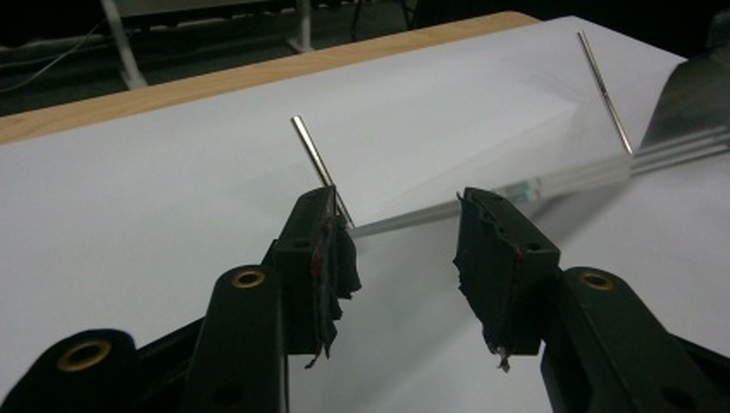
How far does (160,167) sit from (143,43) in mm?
1928

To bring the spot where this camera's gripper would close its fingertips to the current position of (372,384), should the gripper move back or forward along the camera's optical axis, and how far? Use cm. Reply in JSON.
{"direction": "forward", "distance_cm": 4.4}

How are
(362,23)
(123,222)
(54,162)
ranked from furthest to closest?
(362,23) → (54,162) → (123,222)

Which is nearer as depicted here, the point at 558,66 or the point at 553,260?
the point at 553,260

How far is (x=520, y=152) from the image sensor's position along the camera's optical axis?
0.963 ft

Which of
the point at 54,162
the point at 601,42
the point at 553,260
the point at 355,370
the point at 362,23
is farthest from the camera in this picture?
the point at 362,23

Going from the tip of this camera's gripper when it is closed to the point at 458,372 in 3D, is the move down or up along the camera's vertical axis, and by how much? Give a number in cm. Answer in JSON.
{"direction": "down", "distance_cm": 6.6}

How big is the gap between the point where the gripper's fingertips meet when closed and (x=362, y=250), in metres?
0.097

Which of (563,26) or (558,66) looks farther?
(563,26)

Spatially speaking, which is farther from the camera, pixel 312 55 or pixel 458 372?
pixel 312 55

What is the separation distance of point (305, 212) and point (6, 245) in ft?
0.640

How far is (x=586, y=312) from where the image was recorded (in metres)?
0.062

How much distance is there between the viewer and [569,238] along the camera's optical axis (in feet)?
0.754

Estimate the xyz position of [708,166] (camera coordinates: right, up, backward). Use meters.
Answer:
(0.286, 0.034, -0.309)

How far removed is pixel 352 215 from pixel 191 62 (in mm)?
1773

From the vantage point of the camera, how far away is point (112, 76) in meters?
1.519

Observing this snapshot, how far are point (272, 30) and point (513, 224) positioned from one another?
2.244 metres

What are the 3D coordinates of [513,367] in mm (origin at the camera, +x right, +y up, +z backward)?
(67, -73, -169)

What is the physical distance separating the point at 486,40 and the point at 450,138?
0.242 meters

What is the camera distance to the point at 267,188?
0.237 m

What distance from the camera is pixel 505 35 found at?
487 millimetres

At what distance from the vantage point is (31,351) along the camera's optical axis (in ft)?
0.503

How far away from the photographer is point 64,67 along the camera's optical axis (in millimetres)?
1529

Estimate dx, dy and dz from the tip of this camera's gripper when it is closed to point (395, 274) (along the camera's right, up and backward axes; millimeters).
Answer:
(6, -29, -86)

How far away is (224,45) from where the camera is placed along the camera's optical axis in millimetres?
1837

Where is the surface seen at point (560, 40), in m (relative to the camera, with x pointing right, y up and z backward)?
(0.263, 0.224, -0.500)

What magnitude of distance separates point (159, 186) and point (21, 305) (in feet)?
0.289
